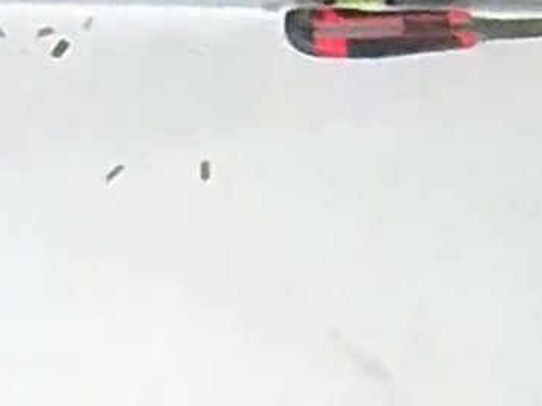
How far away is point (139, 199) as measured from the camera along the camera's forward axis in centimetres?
80.7

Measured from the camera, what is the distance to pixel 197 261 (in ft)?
2.603

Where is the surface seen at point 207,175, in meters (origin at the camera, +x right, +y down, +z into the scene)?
(-0.045, -0.020, 0.810)

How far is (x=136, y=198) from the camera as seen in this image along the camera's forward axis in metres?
0.806

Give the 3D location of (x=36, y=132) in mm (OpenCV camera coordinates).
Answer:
(-171, -52, 828)

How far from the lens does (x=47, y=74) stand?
846 mm

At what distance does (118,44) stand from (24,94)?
0.259 feet

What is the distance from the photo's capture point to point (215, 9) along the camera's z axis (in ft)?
2.807

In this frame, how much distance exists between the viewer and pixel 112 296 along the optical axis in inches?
31.04

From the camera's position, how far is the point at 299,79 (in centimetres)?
83.0

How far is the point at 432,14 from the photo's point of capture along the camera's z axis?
2.766ft

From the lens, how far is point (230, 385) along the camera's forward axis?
0.767 meters

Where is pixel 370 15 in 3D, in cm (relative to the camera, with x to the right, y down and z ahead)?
(7.6, -14.1, 84.5)

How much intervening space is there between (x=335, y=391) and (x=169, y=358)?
11.7cm
